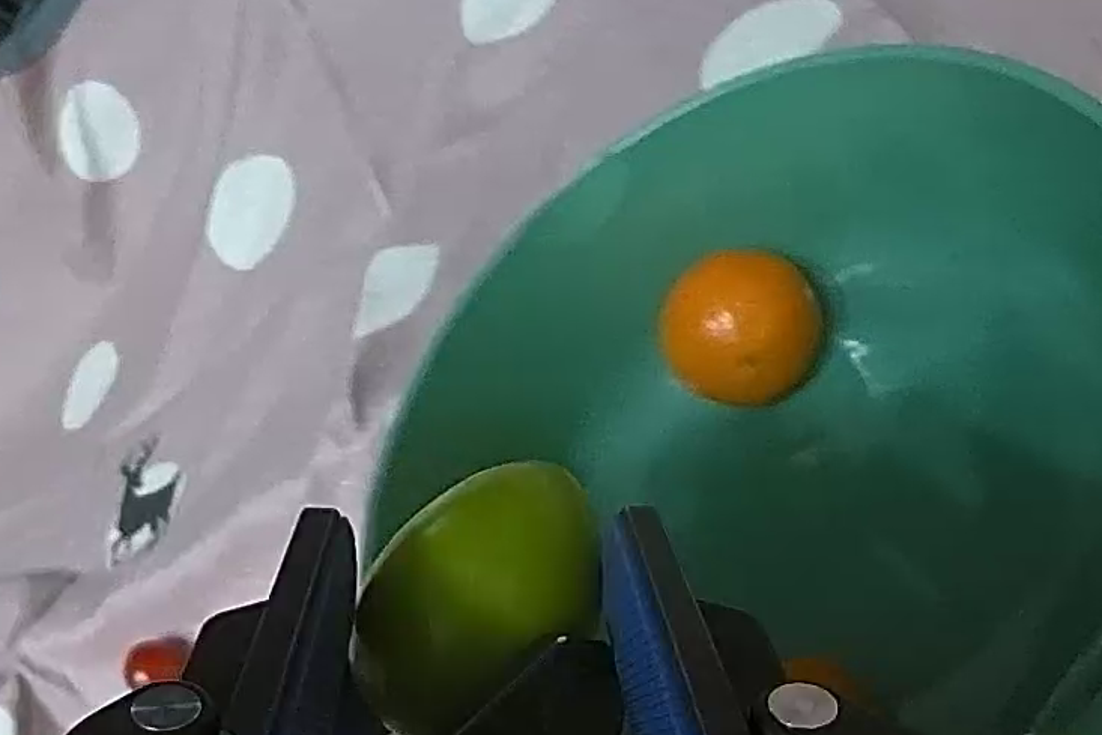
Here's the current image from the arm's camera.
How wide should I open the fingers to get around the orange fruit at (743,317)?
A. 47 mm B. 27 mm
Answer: A
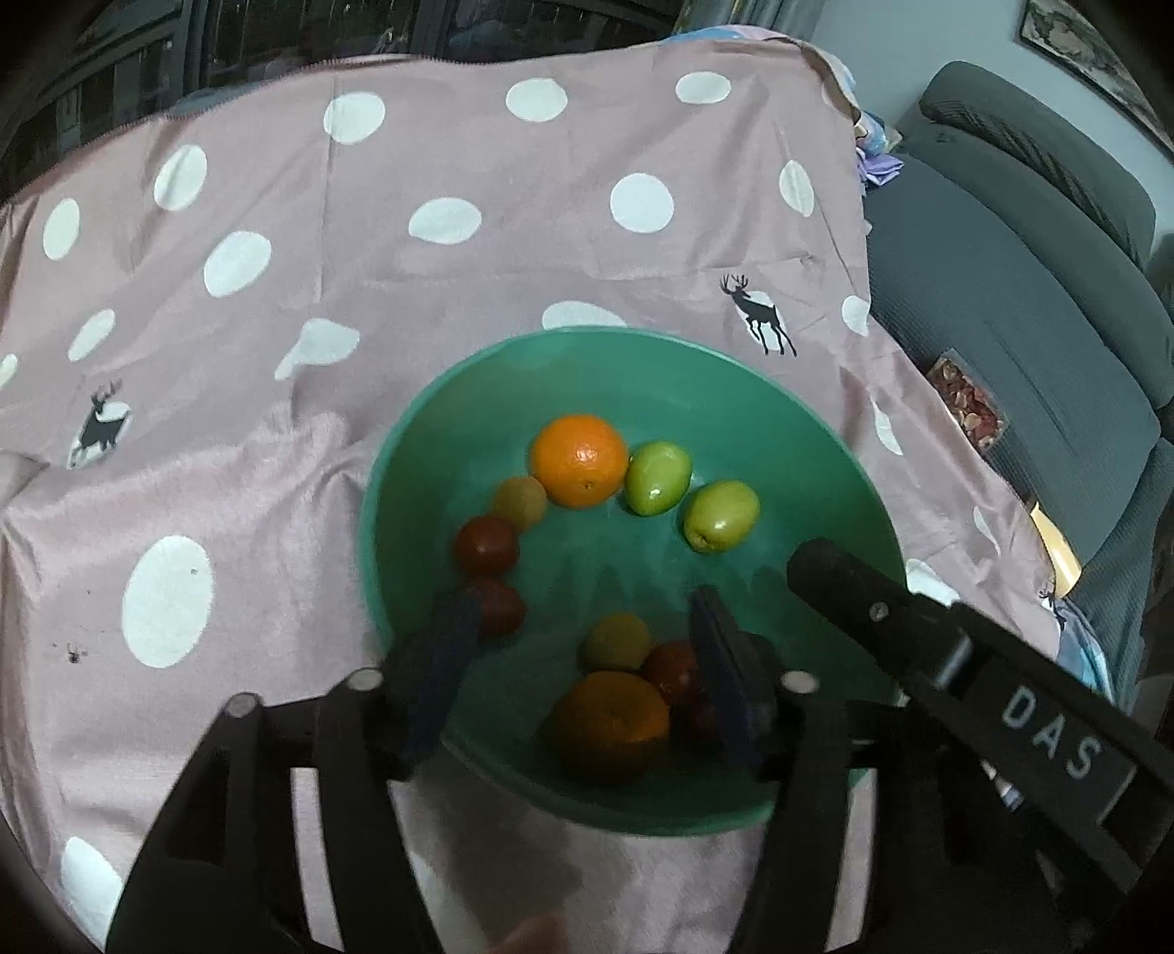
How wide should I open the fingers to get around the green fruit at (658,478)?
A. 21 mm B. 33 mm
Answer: B
